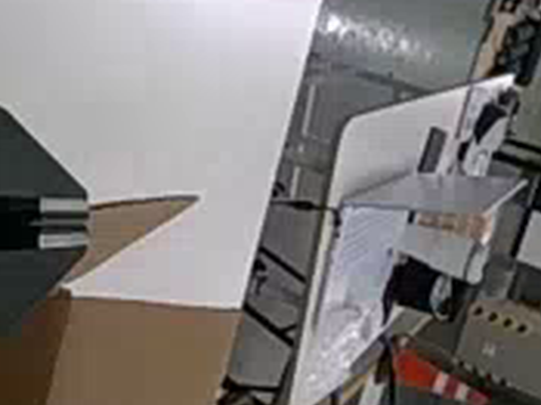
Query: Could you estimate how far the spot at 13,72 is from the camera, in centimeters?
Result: The camera is 35.4 cm from the spot at 13,72.
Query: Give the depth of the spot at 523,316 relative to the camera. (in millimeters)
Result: The camera is 7982 mm from the spot at 523,316.
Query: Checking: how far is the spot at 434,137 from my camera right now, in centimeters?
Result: 143.6 cm, roughly.
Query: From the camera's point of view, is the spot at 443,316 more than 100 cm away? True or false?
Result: true
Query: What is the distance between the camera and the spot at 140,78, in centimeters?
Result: Somewhere near 43.0 cm.
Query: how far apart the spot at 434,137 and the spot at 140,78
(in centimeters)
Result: Just about 109.9 cm.
